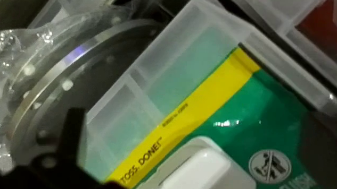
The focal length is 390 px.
1. how far away is the spot at pixel 204,151 from the camera in this shot
A rough figure will do. Write numbers in words.
two hundred eighty-four millimetres
2. depth from camera for the green packet at 255,124
A rough figure will do. Write numbers in words.
two hundred ninety-four millimetres
3. How far away from the viewer does the spot at pixel 149,94 sit? A rough figure will do. Write numbers in words.
two hundred eighty-two millimetres
4. Is the spot at pixel 247,28 more in the foreground than the spot at pixel 249,146?
yes
